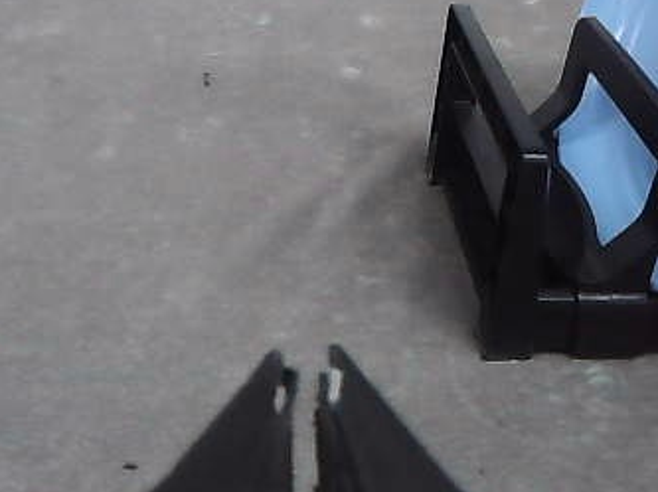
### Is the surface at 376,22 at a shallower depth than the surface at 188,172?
No.

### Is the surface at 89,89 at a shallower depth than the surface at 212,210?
No.

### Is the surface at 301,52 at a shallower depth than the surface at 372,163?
No.

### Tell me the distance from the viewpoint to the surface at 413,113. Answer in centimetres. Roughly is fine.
45 cm.

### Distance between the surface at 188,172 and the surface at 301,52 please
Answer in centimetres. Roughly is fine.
14 cm.

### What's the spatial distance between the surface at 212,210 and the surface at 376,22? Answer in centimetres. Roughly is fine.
22 cm.

